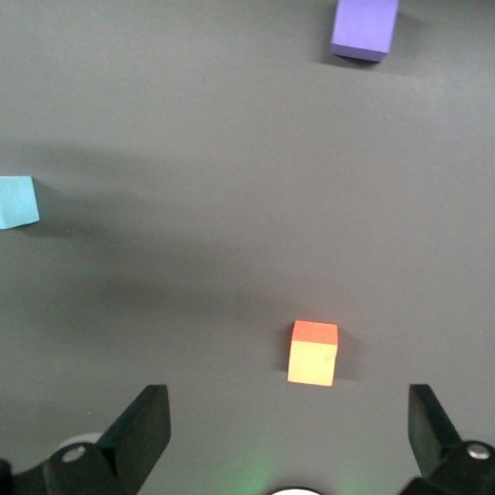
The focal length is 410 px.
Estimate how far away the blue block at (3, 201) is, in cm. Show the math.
Actual span ~ 6.6 cm
Endpoints: (3, 176), (3, 229)
Span in the image = 229 - 176 = 53 px
Depth = focal length * actual span / span in the image = 410 * 6.6 / 53 = 51.1 cm
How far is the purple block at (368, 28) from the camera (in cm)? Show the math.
Actual span ~ 6.3 cm
Endpoints: (334, 24), (392, 32)
Span in the image = sqrt((392 - 334)**2 + (32 - 24)**2) = 59 px
Depth = focal length * actual span / span in the image = 410 * 6.3 / 59 = 43.8 cm
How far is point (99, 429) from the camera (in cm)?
64.6
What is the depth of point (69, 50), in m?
0.500
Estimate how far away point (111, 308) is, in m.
0.590
